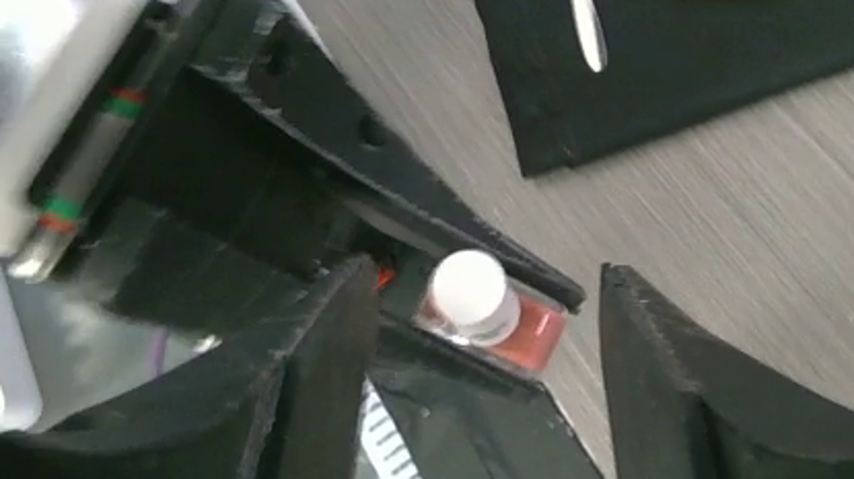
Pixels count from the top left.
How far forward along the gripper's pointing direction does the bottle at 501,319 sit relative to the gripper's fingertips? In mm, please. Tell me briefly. Estimated 6 mm.
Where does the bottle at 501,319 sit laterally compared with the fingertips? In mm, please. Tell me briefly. Around 4 mm to the right.
